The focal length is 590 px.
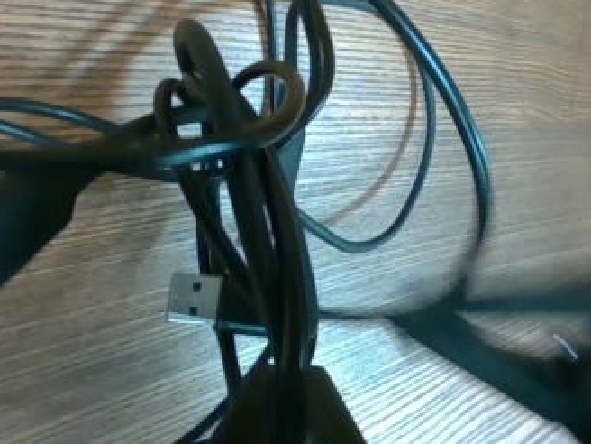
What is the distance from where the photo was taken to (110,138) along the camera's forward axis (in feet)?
0.56

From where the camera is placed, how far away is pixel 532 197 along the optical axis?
14.87 inches

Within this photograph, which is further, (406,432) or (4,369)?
(406,432)

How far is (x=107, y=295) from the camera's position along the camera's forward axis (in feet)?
0.61

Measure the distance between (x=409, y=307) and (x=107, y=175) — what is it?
0.18 m

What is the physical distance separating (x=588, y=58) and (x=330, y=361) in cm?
28.6

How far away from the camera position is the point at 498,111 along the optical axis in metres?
0.33

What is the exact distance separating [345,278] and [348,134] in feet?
0.21

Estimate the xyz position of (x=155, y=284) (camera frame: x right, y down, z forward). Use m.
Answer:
(-0.047, 0.021, 0.197)

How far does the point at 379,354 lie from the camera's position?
11.57 inches

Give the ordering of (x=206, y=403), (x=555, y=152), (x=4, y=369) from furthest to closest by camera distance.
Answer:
(x=555, y=152)
(x=206, y=403)
(x=4, y=369)

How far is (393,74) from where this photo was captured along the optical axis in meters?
0.26

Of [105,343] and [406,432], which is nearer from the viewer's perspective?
[105,343]

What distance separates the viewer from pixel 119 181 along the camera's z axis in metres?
0.18

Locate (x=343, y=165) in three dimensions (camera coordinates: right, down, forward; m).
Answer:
(0.020, -0.024, 0.248)

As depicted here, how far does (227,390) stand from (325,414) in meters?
0.16

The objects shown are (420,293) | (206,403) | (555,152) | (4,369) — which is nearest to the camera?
(4,369)

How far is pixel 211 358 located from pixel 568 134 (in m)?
0.30

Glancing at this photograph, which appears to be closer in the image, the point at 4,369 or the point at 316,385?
the point at 316,385

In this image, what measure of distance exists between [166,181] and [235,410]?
4.81 inches

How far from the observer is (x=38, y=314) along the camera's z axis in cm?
17.1

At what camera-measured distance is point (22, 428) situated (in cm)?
17.6

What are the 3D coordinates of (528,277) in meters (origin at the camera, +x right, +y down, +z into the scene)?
(0.157, 0.037, 0.397)
